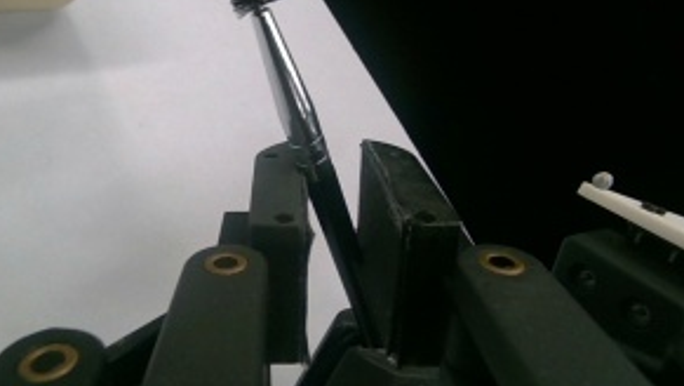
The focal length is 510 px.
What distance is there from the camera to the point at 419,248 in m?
0.08

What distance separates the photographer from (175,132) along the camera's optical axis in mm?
251

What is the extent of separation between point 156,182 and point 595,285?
0.18 m

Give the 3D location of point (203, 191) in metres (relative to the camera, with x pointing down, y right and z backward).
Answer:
(-0.001, -0.070, -0.250)

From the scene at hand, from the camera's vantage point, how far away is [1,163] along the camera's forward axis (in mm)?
171

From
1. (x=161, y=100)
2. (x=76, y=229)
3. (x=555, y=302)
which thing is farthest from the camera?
(x=161, y=100)

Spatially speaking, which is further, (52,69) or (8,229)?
(52,69)

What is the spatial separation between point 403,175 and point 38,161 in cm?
15.5

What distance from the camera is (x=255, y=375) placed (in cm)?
5.5

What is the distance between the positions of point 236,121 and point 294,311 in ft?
0.74

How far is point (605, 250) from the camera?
0.18m

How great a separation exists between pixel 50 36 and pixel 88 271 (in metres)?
0.11

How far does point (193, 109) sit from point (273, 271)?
20.7 cm

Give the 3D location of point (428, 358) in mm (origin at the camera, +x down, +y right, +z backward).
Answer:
(28, 14, -90)

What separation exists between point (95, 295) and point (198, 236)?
6.2 centimetres

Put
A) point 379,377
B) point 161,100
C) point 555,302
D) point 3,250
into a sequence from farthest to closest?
point 161,100 → point 3,250 → point 379,377 → point 555,302

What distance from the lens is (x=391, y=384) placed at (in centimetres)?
11.6

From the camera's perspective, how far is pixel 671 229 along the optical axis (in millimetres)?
169

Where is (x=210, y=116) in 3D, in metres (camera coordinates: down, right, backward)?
(-0.043, -0.074, -0.279)

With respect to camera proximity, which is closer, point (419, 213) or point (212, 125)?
point (419, 213)

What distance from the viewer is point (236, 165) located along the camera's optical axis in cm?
27.9

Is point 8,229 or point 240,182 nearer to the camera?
point 8,229

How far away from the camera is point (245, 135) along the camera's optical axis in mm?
297
